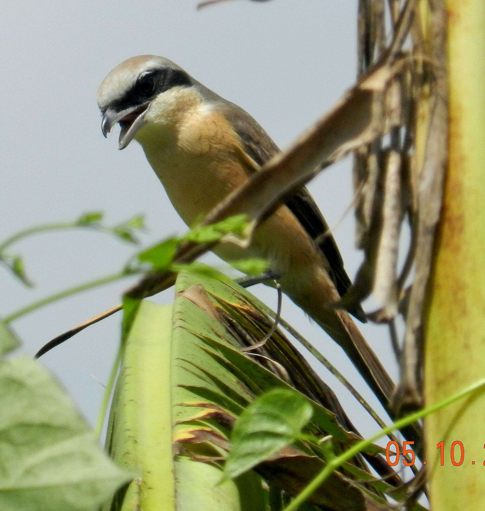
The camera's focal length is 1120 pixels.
**Question:** For this image, is the camera closer to the point at [455, 116] or not, when compared with the bird seen at [222, 165]? (Y/N)
**Answer:** Y

**Question:** Is the point at [219, 145] less than 70 centimetres from the camera? (Y/N)
**Answer:** Y

**Question:** Where along the depth axis is the point at [153, 101], counting from the camera?
**Answer:** ~38.0 centimetres

**Question:** If you measured straight from the bird seen at [222, 165] to the point at [227, 140] with a ruler, what would you get?
**Answer:** ~1.2 centimetres

**Question:** what is distance of the point at [227, 140] to the camera
**Answer:** ~38.2 centimetres

**Question:** Estimate how far the point at [219, 145] lies from the point at [153, 101] in the physical scene.
**Answer:** ~2.7 centimetres

